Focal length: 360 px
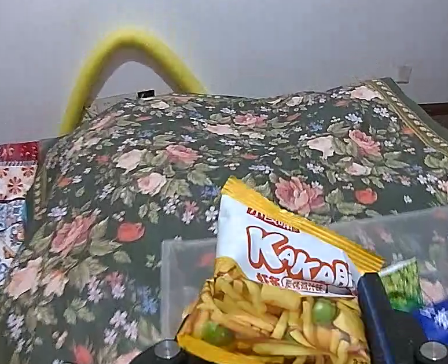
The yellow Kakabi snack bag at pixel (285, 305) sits 87 mm from the camera.
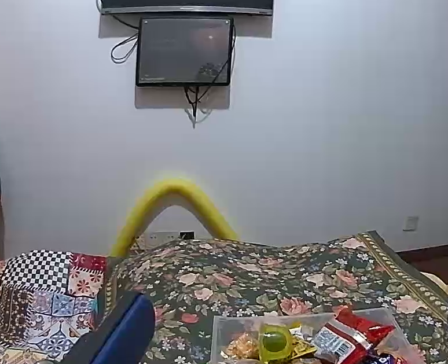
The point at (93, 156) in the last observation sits 1519 mm from the camera.
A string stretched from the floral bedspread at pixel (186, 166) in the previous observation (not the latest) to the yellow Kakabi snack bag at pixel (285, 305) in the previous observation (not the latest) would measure 337 mm.
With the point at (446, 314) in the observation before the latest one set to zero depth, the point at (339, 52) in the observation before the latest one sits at 1231 mm.
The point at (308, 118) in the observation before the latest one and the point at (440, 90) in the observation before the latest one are 1571 mm apart.
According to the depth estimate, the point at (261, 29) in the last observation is 1453 mm from the camera.
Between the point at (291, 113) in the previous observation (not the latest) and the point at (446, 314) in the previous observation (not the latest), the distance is 487 mm.
